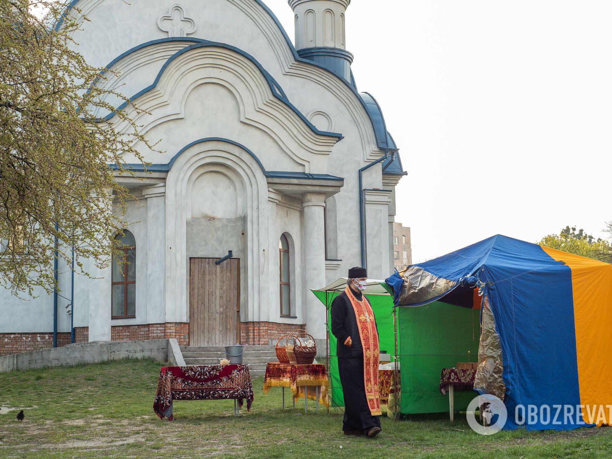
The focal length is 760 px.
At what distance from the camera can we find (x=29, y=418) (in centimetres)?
1141

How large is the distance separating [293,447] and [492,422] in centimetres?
266

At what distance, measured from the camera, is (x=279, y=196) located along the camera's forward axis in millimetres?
20389

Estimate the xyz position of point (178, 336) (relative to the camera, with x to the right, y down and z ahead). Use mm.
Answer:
(-3173, 2672, 18944)

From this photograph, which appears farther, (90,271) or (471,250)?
(90,271)

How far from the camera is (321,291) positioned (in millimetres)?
12646

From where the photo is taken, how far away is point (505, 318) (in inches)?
371

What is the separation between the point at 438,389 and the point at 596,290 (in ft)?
9.23

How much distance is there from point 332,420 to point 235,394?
5.09 feet

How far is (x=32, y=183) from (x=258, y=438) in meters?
4.58

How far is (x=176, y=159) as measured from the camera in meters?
19.2

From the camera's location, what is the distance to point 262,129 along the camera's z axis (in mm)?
20365

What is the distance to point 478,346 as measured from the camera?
11.8 meters

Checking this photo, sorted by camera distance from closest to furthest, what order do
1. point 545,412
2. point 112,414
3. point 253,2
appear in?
point 545,412 < point 112,414 < point 253,2

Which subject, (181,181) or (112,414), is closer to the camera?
(112,414)

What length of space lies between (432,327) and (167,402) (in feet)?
13.4

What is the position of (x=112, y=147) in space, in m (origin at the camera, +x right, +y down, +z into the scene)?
(-3.17, -1.35, 12.45)

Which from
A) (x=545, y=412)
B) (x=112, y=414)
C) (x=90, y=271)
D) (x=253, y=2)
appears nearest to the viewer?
(x=545, y=412)

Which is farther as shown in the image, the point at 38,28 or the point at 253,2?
the point at 253,2

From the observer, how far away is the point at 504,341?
9306 mm

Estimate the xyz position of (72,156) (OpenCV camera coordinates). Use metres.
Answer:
(-3.28, -1.02, 10.65)

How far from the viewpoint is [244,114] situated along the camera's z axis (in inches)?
795

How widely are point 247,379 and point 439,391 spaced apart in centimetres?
290
